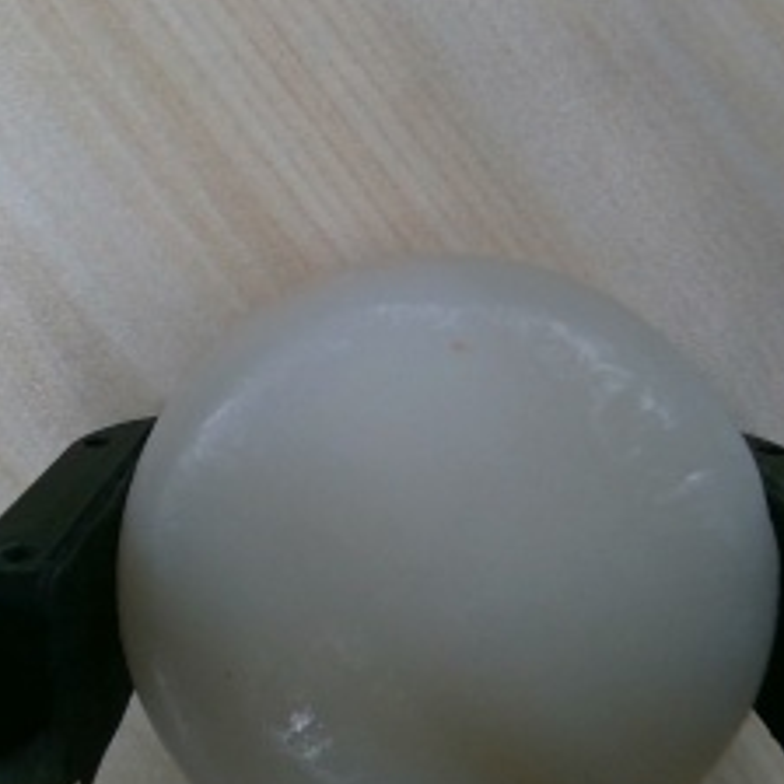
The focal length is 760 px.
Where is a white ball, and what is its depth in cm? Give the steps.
Position in the image: (453, 565)
Endpoints: (124, 544), (771, 544)
Apparent size = 771 - 124 = 647 px
Actual size ≈ 6.3 cm
Distance from the camera = focal length × actual size / apparent size = 760 × 6.3 / 647 = 7.4 cm
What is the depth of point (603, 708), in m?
0.069
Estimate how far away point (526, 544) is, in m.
0.068
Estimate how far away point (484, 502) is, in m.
0.068
